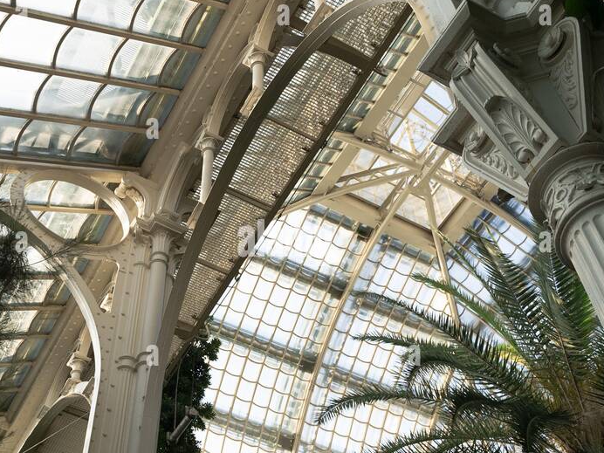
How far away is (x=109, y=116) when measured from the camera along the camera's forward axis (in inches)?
559

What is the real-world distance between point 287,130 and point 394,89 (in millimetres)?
9456

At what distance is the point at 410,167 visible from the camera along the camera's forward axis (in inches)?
982

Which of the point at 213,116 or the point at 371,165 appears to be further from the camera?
the point at 371,165

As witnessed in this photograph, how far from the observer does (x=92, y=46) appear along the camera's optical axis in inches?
520

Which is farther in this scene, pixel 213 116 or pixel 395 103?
pixel 395 103

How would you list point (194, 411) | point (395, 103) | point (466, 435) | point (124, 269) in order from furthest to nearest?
point (395, 103) > point (194, 411) > point (124, 269) > point (466, 435)

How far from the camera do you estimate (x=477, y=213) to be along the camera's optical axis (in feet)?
93.3

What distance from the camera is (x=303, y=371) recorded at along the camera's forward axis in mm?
30196

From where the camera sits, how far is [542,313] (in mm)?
12185

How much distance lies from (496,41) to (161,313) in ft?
26.8

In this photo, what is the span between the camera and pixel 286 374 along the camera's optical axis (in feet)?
99.0

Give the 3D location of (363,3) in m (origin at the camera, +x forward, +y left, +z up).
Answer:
(10.44, -0.65, 2.36)

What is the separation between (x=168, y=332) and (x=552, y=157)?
8670 mm

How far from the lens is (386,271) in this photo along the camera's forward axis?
101ft

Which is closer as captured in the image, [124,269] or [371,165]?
[124,269]

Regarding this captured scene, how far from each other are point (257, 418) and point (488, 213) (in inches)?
372

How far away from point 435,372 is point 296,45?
192 inches

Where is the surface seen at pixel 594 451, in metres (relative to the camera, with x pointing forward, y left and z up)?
(10.39, -3.16, -2.43)

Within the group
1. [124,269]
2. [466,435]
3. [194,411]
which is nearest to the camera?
[466,435]

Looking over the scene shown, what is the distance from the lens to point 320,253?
29737mm

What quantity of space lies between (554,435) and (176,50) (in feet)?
23.9

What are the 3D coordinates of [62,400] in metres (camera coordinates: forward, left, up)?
(15.68, 3.93, -2.85)
